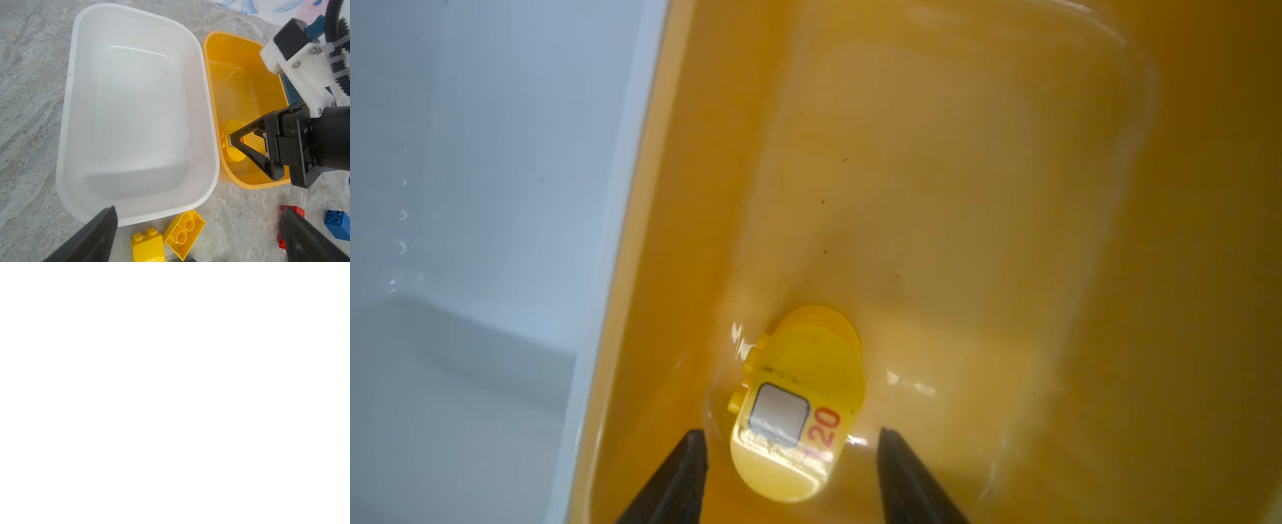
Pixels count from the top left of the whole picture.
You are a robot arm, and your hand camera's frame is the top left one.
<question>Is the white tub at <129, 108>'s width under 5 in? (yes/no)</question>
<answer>No.</answer>
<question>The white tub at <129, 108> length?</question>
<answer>~9.7 in.</answer>
